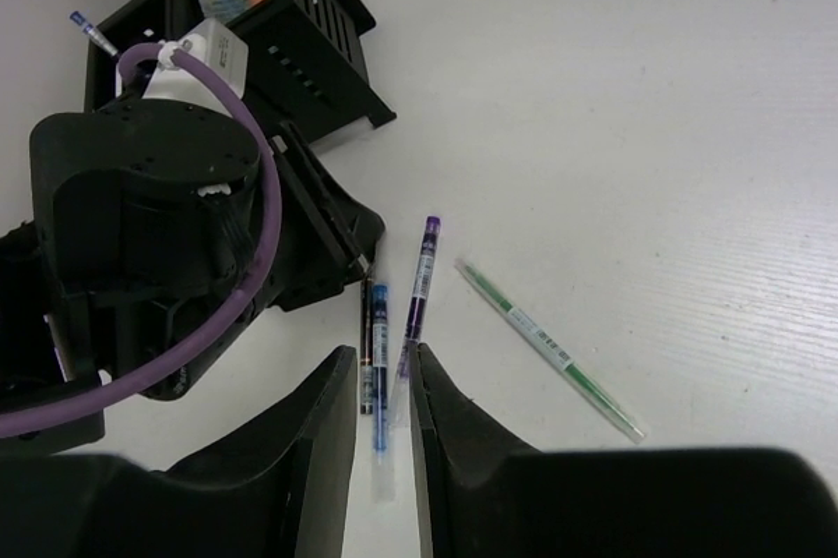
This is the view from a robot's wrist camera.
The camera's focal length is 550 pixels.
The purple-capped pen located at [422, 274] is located 22.9 cm from the end effector's fingertips.
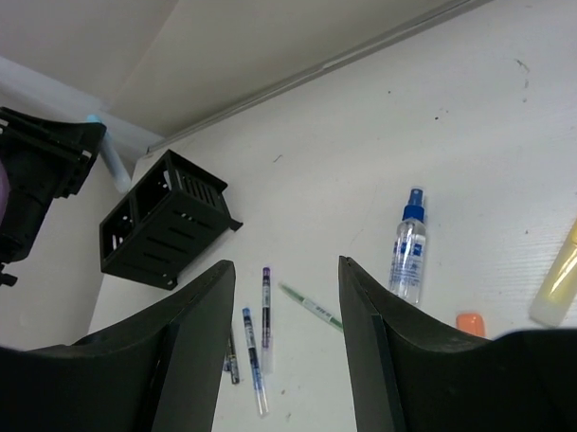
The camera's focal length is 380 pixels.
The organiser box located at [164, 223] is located 43.8 cm from the end effector's fingertips.
